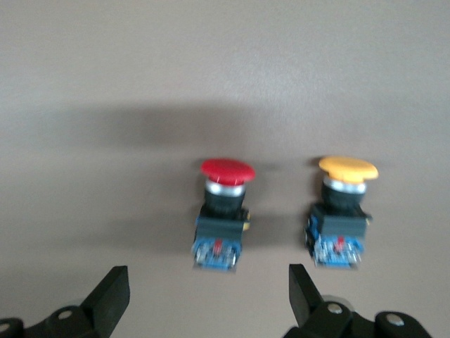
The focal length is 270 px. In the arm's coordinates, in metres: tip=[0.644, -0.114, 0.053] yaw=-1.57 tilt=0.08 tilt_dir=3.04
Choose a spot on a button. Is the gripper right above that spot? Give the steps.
Button: at (225, 211)
Going straight down, the gripper lands at: (211, 243)
Gap right in the image ~ 0.011 m
Gap up in the image ~ 0.024 m
Image right, in the arm's axes = (cos(yaw), sin(yaw)) = (cos(-1.57), sin(-1.57)) = (0.001, -1.000)
Image up, in the arm's axes = (-sin(yaw), cos(yaw)) = (1.000, 0.001)
Move = gap right * image right + gap up * image up = 0.011 * (0.001, -1.000) + 0.024 * (1.000, 0.001) = (0.024, -0.011) m
New position = tip + move = (0.644, -0.114) + (0.024, -0.011) = (0.668, -0.125) m
Length of the move = sqrt(0.024**2 + (-0.011)**2) = 0.026 m
Lined up (within 0.02 m)? 0.026 >= 0.02, so no
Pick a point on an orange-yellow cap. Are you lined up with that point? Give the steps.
Orange-yellow cap: at (348, 169)
Going straight down, the gripper lands at: (211, 243)
Gap right in the image ~ 0.094 m
Gap up in the image ~ 0.054 m
Image right, in the arm's axes = (cos(yaw), sin(yaw)) = (cos(-1.57), sin(-1.57)) = (0.001, -1.000)
Image up, in the arm's axes = (-sin(yaw), cos(yaw)) = (1.000, 0.001)
Move = gap right * image right + gap up * image up = 0.094 * (0.001, -1.000) + 0.054 * (1.000, 0.001) = (0.054, -0.094) m
New position = tip + move = (0.644, -0.114) + (0.054, -0.094) = (0.698, -0.208) m
Length of the move = sqrt(0.054**2 + (-0.094)**2) = 0.108 m
Lined up (within 0.02 m)? 0.108 >= 0.02, so no
